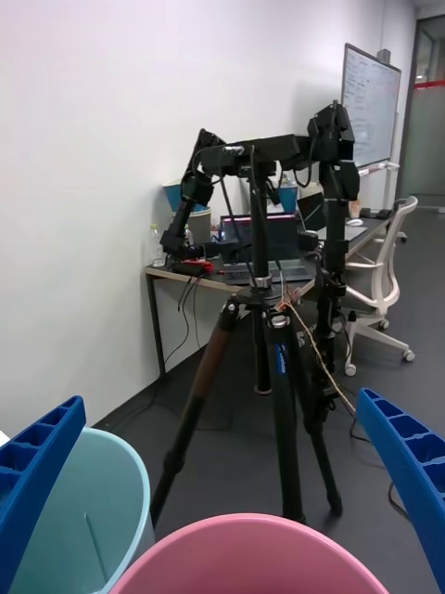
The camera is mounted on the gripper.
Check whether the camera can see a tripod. yes
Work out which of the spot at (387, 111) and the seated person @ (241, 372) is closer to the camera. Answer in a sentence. I don't see the seated person anywhere in the frame.
